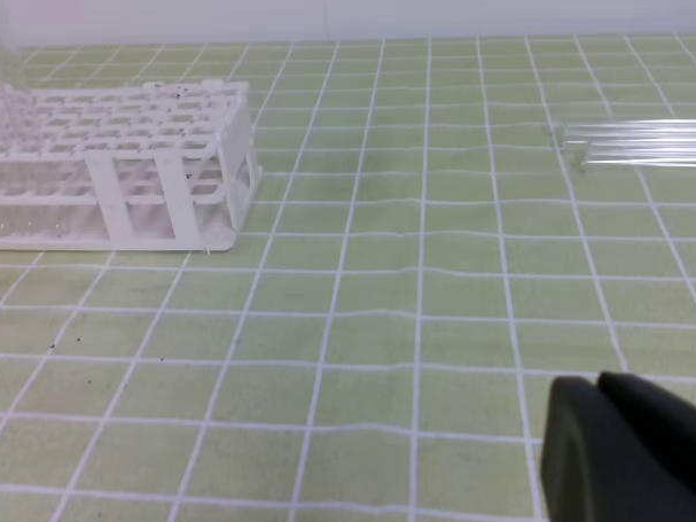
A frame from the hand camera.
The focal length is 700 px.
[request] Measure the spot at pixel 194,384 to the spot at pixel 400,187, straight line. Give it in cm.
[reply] about 21.7 cm
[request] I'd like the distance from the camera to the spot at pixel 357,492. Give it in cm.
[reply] about 28.0 cm
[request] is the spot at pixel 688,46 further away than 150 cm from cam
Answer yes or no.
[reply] no
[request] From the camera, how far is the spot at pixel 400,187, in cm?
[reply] about 48.5 cm
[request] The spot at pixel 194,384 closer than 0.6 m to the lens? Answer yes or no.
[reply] yes
